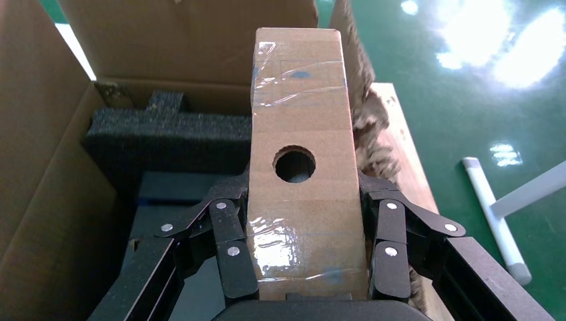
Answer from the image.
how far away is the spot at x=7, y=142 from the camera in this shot 25.2 cm
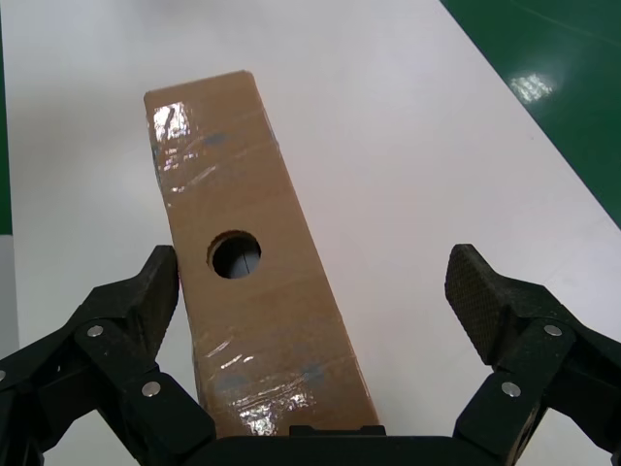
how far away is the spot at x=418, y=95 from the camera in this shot 49.6 cm
